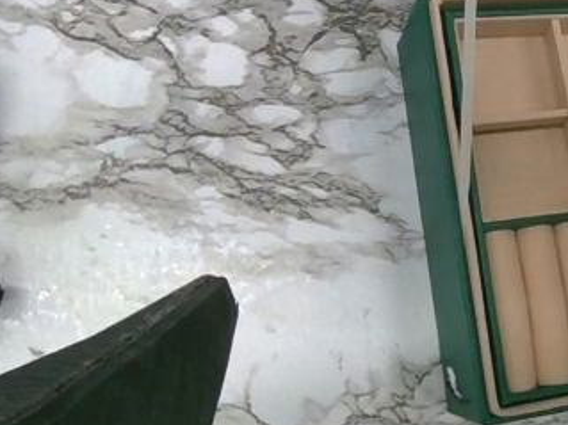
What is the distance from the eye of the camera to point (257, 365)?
1.103ft

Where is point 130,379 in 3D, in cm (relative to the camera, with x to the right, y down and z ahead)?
(-2.0, 2.2, 11.2)

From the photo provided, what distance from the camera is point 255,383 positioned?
335 millimetres

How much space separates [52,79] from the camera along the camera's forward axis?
355 mm

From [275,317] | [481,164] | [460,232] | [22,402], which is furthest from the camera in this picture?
[275,317]

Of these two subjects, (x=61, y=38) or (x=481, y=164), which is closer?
(x=481, y=164)

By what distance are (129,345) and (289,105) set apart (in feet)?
0.822

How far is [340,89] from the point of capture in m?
0.356

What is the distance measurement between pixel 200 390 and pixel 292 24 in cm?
25.2

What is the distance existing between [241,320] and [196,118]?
0.090 metres

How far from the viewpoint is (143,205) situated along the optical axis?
1.137 ft

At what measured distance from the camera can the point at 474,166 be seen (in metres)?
0.291

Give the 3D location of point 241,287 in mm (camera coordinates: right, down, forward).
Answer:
(-16, 32, 341)

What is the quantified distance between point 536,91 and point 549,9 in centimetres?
3.4

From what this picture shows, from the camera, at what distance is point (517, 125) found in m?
0.302

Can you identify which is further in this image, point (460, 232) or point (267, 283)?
point (267, 283)

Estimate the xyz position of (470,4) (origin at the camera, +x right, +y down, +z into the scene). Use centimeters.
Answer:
(6.1, -6.9, 24.7)

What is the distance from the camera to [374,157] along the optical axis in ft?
1.150

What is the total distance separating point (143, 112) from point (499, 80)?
0.153m

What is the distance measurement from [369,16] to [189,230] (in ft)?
0.417

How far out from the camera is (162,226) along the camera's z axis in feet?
1.134

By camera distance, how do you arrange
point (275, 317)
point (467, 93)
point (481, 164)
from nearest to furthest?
point (467, 93) < point (481, 164) < point (275, 317)

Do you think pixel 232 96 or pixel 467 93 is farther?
pixel 232 96
